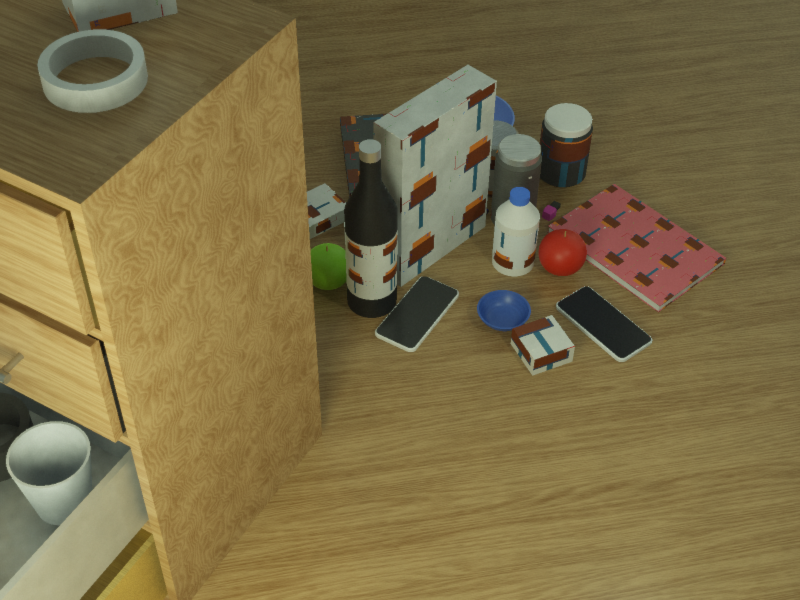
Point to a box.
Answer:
[542, 345]

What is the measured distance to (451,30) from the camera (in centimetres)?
235.8

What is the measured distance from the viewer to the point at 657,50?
231.7cm

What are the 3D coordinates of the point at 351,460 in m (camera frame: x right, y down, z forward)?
(-0.066, 0.218, 1.647)

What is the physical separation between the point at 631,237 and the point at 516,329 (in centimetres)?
29.8

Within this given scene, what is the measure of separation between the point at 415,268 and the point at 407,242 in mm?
71

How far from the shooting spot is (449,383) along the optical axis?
174.2 centimetres

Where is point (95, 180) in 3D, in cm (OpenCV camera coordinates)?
(-25.7, -10.1, 102.1)

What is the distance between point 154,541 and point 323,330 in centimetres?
50.1

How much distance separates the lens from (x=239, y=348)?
4.446 feet

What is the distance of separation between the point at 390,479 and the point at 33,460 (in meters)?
0.484

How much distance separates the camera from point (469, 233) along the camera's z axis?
6.379 ft

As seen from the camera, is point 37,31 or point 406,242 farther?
point 406,242

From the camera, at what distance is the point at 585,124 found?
1.964 meters

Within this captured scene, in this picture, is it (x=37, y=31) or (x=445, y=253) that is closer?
(x=37, y=31)

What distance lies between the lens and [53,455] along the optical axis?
1372 millimetres

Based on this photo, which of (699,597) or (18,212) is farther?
(699,597)

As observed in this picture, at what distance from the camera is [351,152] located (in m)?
2.068
